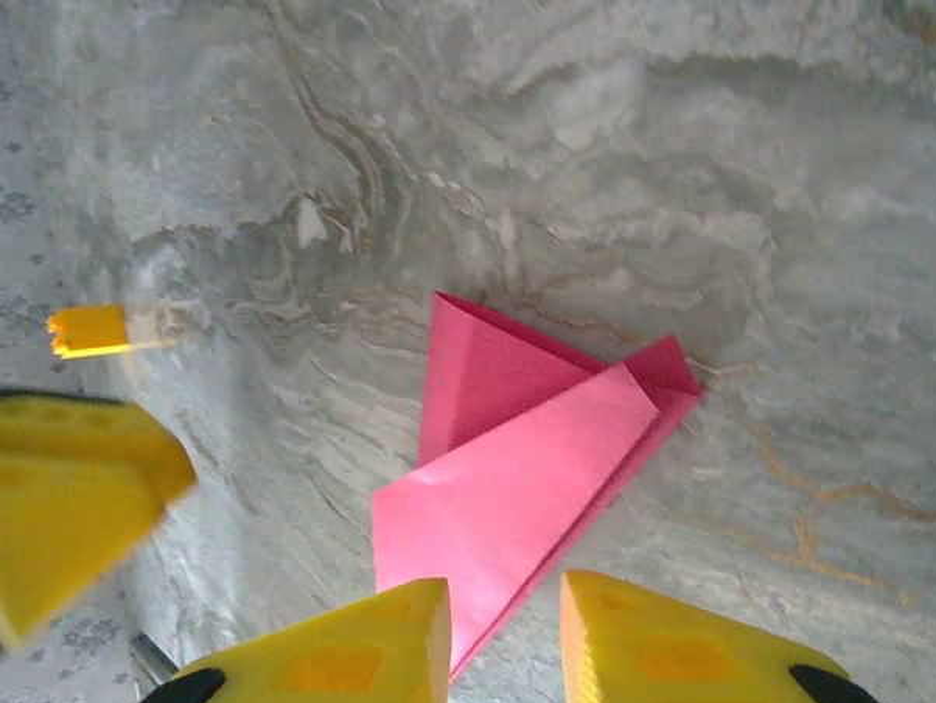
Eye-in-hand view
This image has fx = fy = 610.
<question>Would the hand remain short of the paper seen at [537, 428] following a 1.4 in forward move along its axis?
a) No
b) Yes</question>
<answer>b</answer>
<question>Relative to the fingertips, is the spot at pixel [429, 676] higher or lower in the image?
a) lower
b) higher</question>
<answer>a</answer>
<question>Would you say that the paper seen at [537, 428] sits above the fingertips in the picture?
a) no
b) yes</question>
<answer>b</answer>
